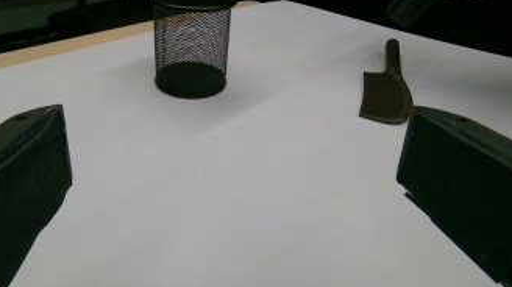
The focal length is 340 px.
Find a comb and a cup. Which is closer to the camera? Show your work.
Comb: pixel (387, 89), depth ≈ 39.4 cm
Cup: pixel (191, 41), depth ≈ 33.2 cm
Compare the depths: 33.2 < 39.4
Closer to the camera: cup
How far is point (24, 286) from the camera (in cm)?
18.7
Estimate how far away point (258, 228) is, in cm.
22.9
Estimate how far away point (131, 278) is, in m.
0.195
